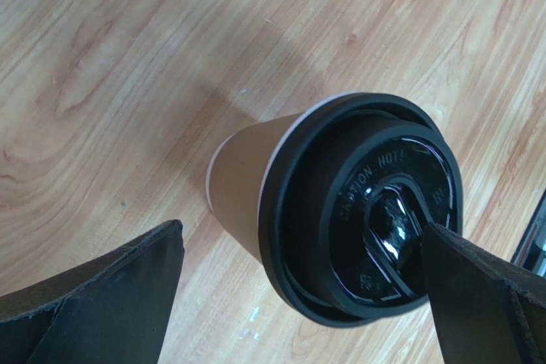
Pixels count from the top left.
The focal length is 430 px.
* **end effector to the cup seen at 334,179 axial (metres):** 0.005
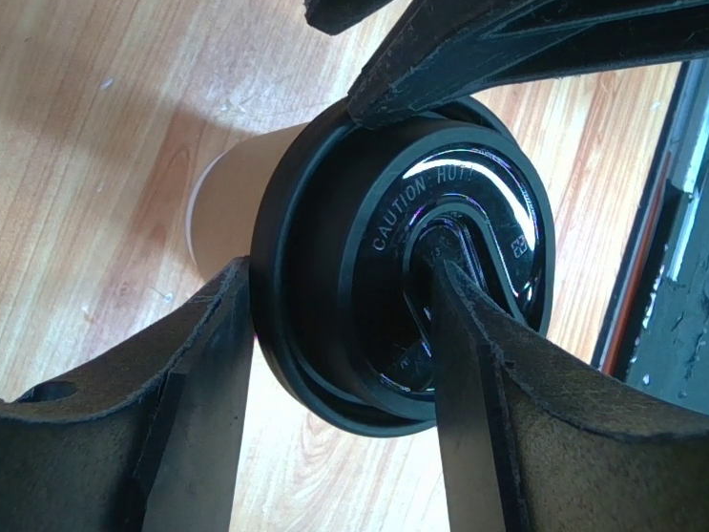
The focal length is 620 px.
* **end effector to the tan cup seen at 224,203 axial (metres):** 0.036
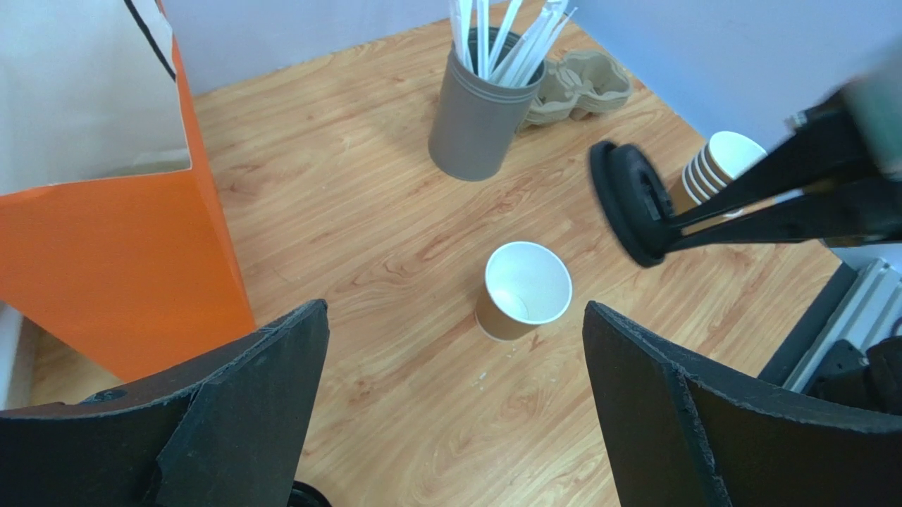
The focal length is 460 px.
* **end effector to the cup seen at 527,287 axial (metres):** 0.220
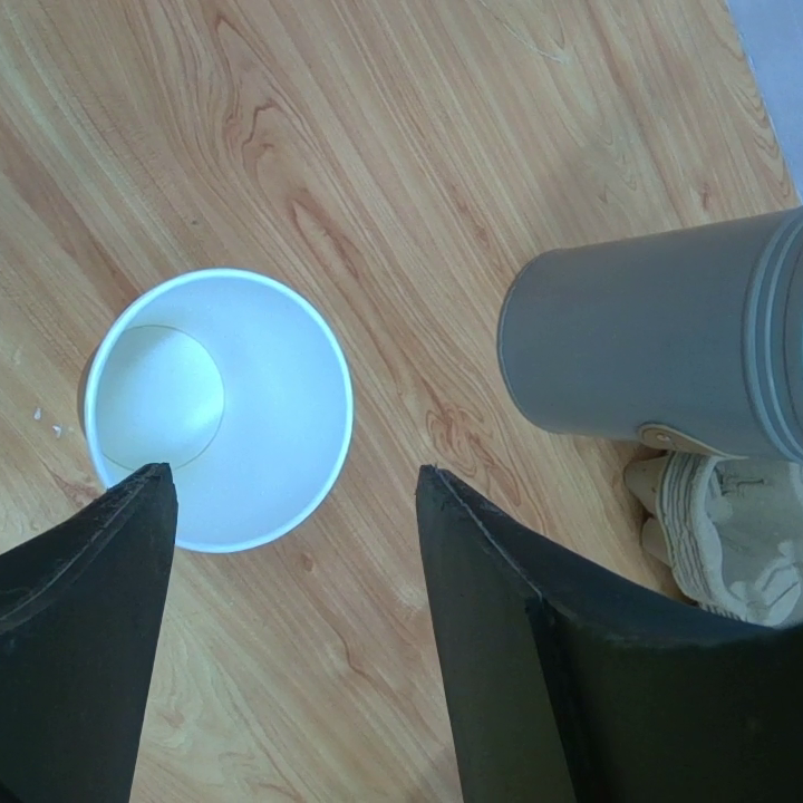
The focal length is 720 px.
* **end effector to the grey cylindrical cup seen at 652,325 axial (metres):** 0.138
